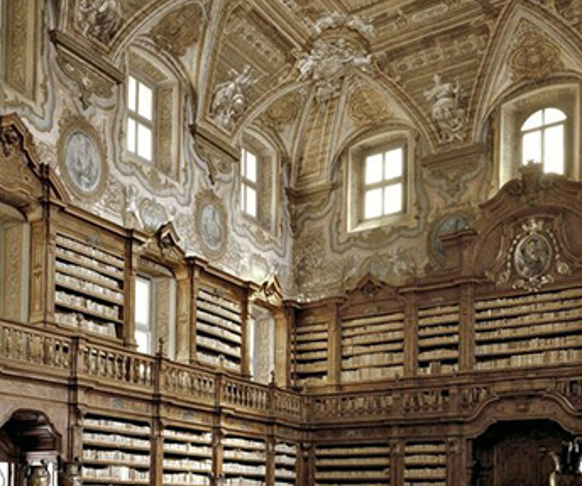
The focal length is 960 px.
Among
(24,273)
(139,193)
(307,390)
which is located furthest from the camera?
(307,390)

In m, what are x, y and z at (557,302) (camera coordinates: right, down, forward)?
(4.85, 1.09, 17.80)

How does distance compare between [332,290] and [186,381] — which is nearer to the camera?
[186,381]

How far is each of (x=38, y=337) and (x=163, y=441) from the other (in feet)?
10.7

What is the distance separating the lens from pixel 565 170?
18.9 m

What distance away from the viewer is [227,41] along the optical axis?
18487mm

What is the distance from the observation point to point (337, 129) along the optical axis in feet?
71.1

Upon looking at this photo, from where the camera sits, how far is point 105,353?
561 inches

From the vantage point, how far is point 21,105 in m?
14.2

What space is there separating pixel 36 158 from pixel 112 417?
4.06 metres

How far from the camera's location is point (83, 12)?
15.4m

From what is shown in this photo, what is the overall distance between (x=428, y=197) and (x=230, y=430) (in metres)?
6.67

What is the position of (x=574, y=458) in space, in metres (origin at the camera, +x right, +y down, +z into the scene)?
(2.21, 1.68, 7.59)

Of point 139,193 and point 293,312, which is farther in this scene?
point 293,312

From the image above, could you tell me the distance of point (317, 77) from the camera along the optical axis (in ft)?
68.0

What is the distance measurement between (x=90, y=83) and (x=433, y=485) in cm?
956

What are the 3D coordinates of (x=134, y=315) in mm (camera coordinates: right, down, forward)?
(-2643, 1228, 15988)

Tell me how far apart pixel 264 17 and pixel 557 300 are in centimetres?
764

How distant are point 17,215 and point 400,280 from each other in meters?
8.74

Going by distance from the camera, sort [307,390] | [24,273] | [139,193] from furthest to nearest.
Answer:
[307,390] → [139,193] → [24,273]

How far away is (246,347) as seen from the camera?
1908 centimetres

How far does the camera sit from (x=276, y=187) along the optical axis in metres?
21.5

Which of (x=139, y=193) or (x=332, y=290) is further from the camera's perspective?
(x=332, y=290)
